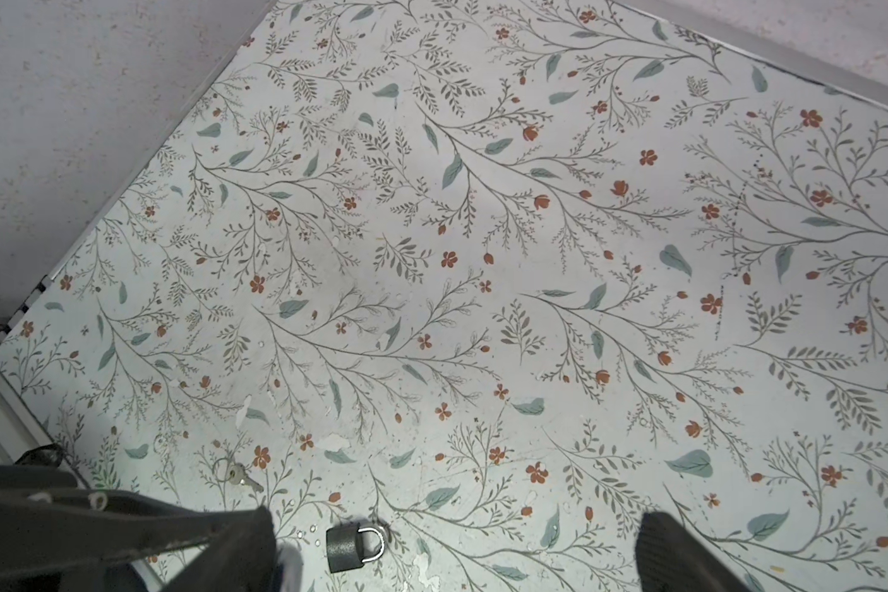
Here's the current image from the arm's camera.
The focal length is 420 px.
Sweeping right in the camera image, does the gripper travel away from or toward the small metal key @ 238,476? Answer: away from
Right or left: which direction should I push the small metal key @ 238,476 to close its gap with the photo's centre line? Answer: right
